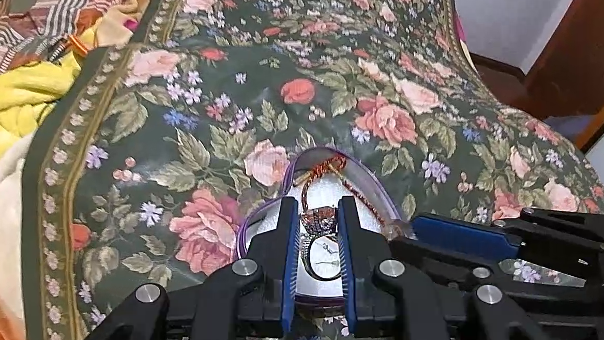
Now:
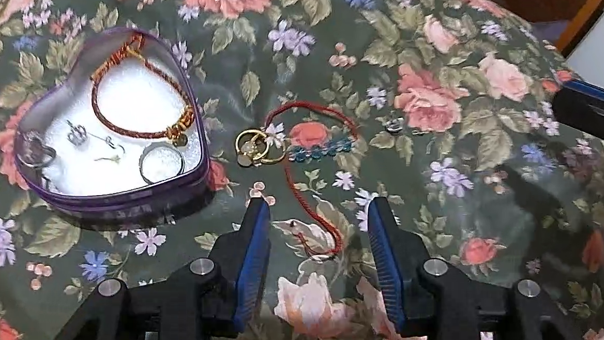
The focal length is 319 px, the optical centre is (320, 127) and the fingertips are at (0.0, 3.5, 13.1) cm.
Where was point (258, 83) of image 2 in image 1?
[415, 203]
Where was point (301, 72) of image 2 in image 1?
[441, 195]
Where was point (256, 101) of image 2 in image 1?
[413, 217]
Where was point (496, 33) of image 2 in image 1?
[556, 162]
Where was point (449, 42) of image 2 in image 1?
[524, 169]
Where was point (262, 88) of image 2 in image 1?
[417, 207]
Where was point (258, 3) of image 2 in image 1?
[410, 134]
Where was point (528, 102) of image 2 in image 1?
[576, 217]
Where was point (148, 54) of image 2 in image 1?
[347, 175]
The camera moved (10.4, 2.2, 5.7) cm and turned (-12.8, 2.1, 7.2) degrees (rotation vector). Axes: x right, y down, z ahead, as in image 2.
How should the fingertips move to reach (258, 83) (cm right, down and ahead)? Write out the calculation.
In image 1: (415, 203)
Lens distortion: small
Corrected for the turn = (415, 203) rotated by (12.8, -2.1, -7.2) degrees = (404, 119)
Disparity in x = 404 − 258 = 146 px
Pixels from centre = 404 − 320 = 84 px
Depth = (focal length × move right − pixels from centre × move ahead) ÷ disparity = (319 × 10.4 − 84 × 5.7) ÷ 146 = (3317.6 − 478.8) ÷ 146 = 2838.8 ÷ 146 = 19.4 cm
Right of the camera = (x − centre x) × depth ÷ focal length = (258 − 320) × 19.4 ÷ 319 = -3.8 cm
Down from the camera = (y − centre y) × depth ÷ focal length = (83 − 127) × 19.4 ÷ 319 = -2.7 cm
From the fingertips = (right, down, depth) − fingertips = (-3.8, -2.7, 19.4) − (0.0, 3.5, 13.1) = (-3.8, -6.2, 6.3) cm
Between the fingers? no
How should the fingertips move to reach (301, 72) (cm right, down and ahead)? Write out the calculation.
In image 1: (441, 195)
Lens distortion: too large to triangulate
Estimated depth ≈ 19.6 cm
Right of the camera = (x − centre x) × depth ÷ focal length = (301 − 320) × 19.6 ÷ 319 = -1.2 cm
Down from the camera = (y − centre y) × depth ÷ focal length = (72 − 127) × 19.6 ÷ 319 = -3.4 cm
From the fingertips = (right, down, depth) − fingertips = (-1.2, -3.4, 19.6) − (0.0, 3.5, 13.1) = (-1.2, -6.9, 6.5) cm
Between the fingers? no
